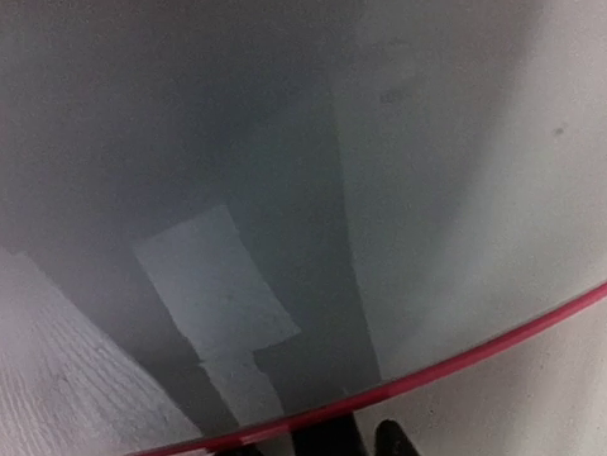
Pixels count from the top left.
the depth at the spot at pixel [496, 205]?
About 0.068 meters from the camera.
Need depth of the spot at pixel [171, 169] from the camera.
Maybe 0.056 meters.
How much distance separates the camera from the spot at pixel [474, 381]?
It's roughly 0.100 meters from the lens.
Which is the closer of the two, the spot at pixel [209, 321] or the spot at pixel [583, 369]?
The spot at pixel [209, 321].
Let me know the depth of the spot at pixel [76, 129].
The depth is 0.053 meters.
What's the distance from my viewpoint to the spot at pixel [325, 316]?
Looks like 0.074 meters.
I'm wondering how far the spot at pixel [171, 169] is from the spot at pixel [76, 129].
~0.015 meters
